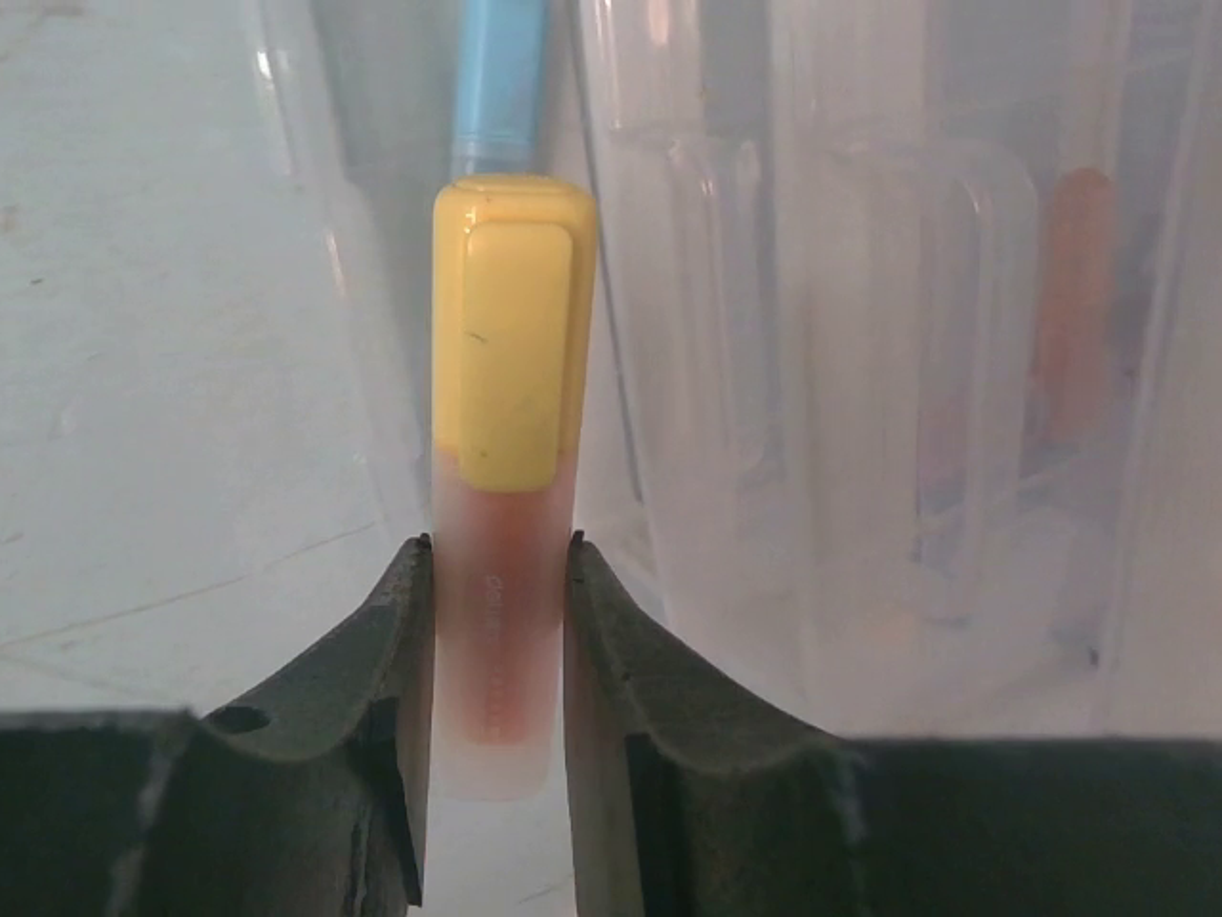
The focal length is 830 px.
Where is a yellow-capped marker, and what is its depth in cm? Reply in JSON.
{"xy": [512, 247], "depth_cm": 11.2}
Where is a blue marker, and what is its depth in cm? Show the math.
Position in the image: (501, 52)
Edges: (458, 84), (540, 91)
Span in pixels = sqrt((540 - 458)**2 + (91 - 84)**2) = 82 px
True span ~ 2.2 cm
Depth = focal length * true span / span in pixels = 830 * 2.2 / 82 = 22.3 cm
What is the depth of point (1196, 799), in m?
0.032
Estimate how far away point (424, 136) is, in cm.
24.4
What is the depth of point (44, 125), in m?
0.207
